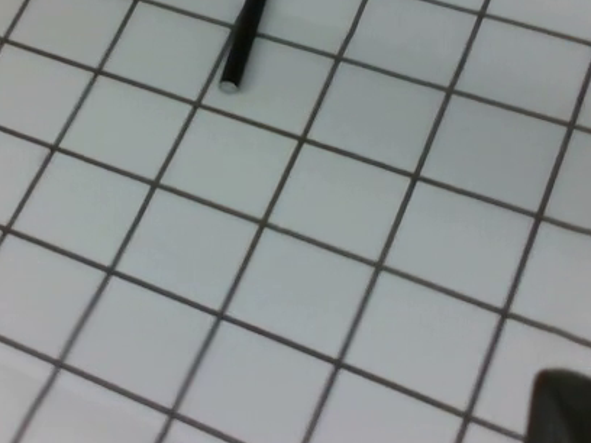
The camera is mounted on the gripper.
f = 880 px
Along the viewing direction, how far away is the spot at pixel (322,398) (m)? around 0.319 m
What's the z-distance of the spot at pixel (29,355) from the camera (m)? around 0.313 m
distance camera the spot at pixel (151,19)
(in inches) around 14.9 in
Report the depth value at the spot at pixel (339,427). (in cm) around 31.5 cm
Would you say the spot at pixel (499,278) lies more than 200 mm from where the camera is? yes
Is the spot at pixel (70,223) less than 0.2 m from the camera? no
